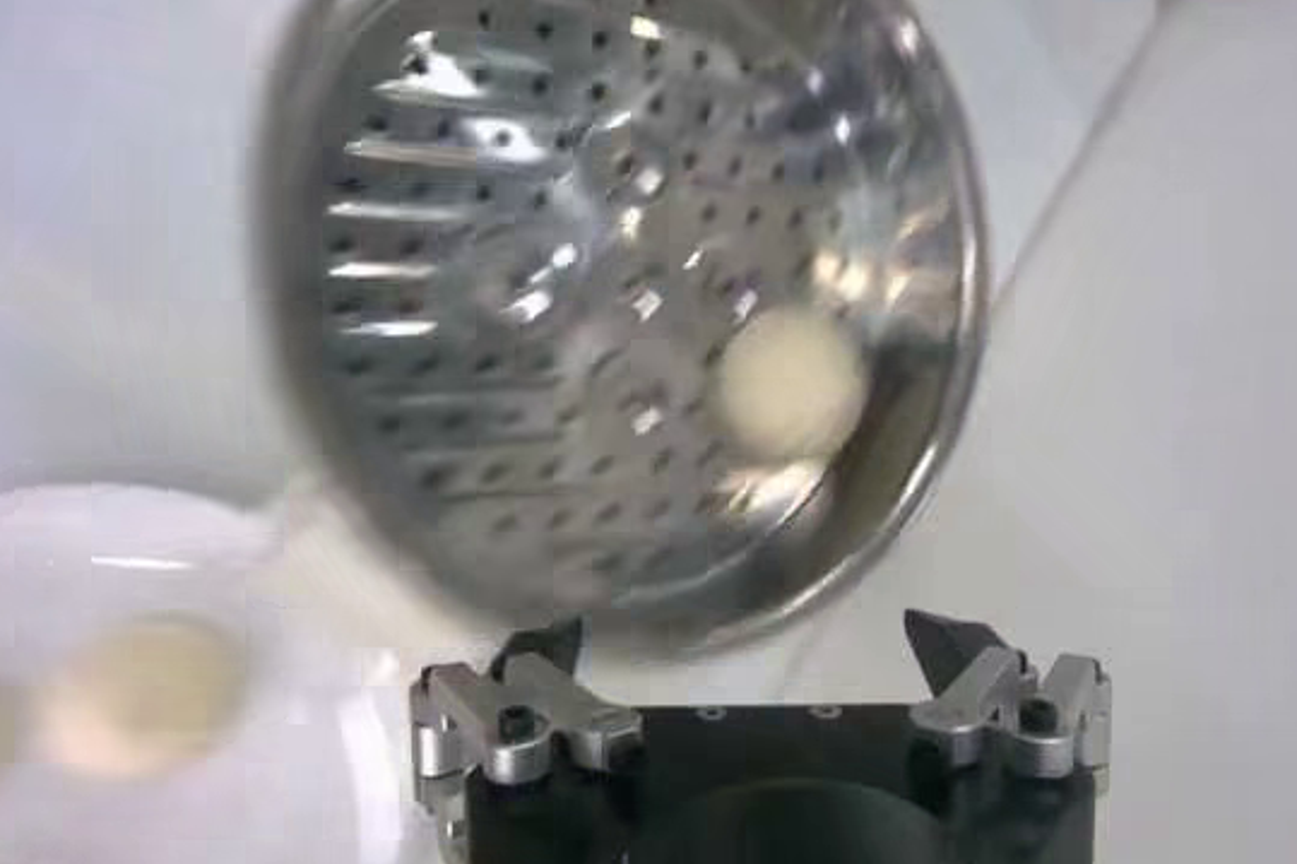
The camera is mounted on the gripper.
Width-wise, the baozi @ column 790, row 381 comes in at 6.8 cm.
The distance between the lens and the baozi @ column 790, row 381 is 35.4 cm.
